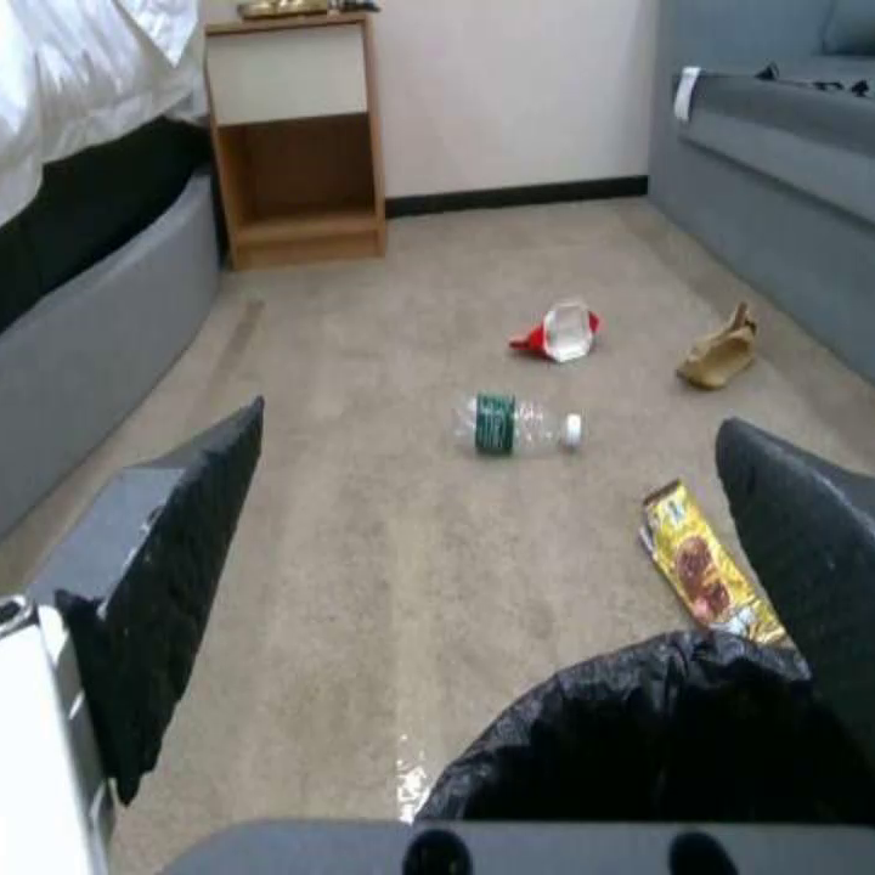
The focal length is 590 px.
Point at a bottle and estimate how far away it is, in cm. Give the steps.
Pixel: (494, 423)
Endpoints: (456, 424), (582, 424)
Size in pixels = 582 - 456 = 126 px
True size: about 19.2 cm
Distance from the camera = focal length * true size / size in pixels = 590 * 19.2 / 126 = 89.9 cm
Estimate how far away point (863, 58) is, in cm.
133.3
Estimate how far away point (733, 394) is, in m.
0.942
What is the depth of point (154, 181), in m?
1.223
